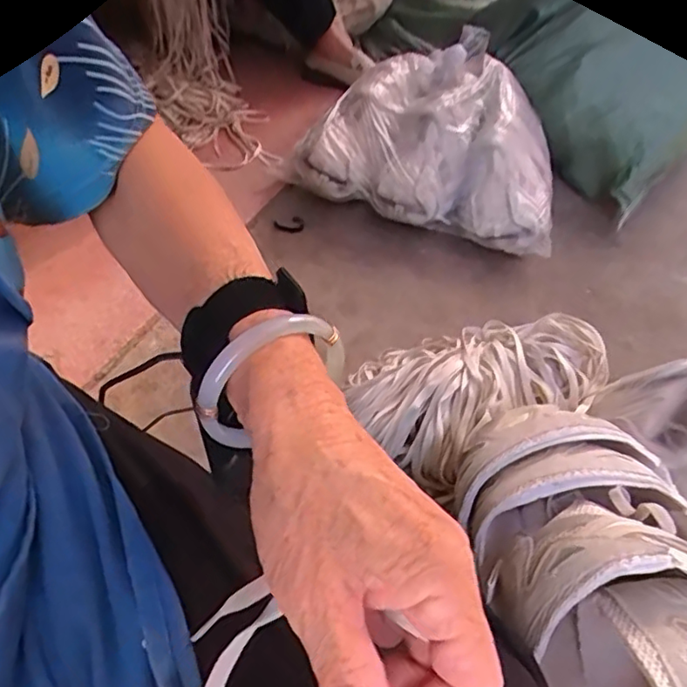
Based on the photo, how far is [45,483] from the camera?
308 mm

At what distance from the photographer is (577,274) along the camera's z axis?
3.509ft

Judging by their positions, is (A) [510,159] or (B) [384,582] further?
(A) [510,159]

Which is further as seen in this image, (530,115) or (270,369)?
(530,115)

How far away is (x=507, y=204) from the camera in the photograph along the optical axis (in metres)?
1.10

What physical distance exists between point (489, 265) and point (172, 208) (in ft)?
2.86

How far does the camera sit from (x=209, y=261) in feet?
0.85

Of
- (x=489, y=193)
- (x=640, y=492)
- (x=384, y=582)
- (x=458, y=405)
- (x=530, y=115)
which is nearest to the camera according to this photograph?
(x=384, y=582)

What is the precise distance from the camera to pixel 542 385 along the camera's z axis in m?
0.60

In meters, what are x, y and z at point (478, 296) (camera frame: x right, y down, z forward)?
(0.243, -0.084, 1.074)

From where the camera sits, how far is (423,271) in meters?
1.07

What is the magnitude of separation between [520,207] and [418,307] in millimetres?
277

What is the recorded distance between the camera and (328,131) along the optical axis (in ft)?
3.69

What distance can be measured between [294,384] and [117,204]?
15.0 centimetres

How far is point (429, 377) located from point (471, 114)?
756 mm

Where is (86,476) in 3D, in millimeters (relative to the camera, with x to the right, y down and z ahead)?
(-136, 70, 315)

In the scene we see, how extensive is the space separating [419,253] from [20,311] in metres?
0.86

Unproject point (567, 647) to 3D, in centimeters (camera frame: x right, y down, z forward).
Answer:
(16.4, 22.2, 43.5)

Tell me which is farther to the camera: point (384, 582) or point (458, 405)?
point (458, 405)

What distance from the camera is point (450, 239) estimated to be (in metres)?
1.12

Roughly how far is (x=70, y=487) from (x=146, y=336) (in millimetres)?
652

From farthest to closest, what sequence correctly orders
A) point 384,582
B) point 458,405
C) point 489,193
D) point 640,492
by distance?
point 489,193 → point 458,405 → point 640,492 → point 384,582

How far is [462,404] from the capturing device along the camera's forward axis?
1.912ft
